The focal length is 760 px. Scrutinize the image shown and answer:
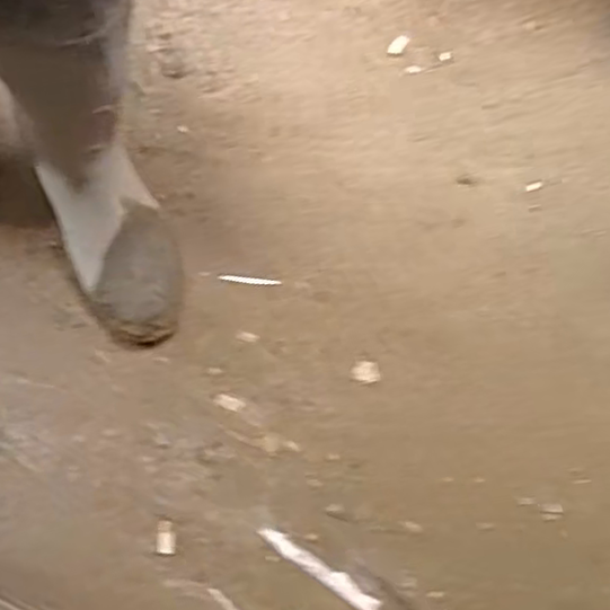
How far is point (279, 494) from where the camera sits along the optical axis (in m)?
0.713

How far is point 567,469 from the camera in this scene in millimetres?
744

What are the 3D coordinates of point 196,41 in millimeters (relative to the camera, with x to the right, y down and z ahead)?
(-132, -313, 945)

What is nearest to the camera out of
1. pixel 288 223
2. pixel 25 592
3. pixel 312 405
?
pixel 25 592

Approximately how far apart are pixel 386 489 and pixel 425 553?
0.068 m

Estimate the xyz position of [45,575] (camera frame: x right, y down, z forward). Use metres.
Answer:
(-0.238, 0.249, 0.668)

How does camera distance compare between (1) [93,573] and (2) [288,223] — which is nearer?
(1) [93,573]

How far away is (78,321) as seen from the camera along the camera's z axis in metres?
0.778

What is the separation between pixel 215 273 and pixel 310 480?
24.5 cm

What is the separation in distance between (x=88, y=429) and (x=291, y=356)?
0.707ft

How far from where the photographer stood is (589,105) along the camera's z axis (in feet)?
3.098

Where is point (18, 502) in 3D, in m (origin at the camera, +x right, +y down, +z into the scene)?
(-0.273, 0.188, 0.698)

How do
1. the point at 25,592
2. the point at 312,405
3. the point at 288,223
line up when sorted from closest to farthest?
1. the point at 25,592
2. the point at 312,405
3. the point at 288,223

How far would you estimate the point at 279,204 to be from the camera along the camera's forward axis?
0.849m

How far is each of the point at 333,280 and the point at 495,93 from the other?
315 mm

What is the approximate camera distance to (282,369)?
76.8 centimetres

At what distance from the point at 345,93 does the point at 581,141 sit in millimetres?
273

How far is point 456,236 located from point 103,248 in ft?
1.219

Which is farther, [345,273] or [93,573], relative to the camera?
[345,273]

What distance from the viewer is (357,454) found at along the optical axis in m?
0.735

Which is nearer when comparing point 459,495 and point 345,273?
point 459,495

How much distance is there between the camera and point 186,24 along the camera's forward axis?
37.53 inches

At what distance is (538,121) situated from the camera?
91.8 cm
